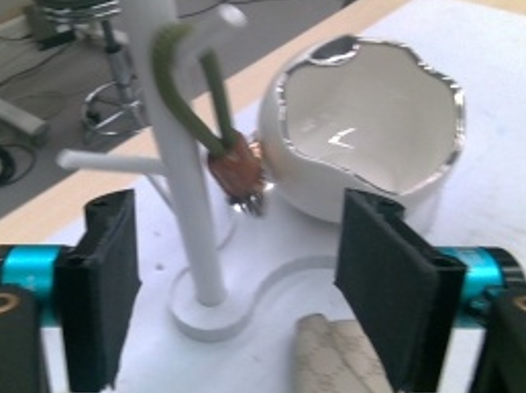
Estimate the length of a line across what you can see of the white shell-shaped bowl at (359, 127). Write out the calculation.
Real span ≈ 13.2 cm
Edge pixels: (259, 129), (463, 129)
Span in pixels = 463 - 259 = 204 px
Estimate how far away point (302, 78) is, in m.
0.306
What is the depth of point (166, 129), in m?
0.189
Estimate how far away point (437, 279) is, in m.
0.072
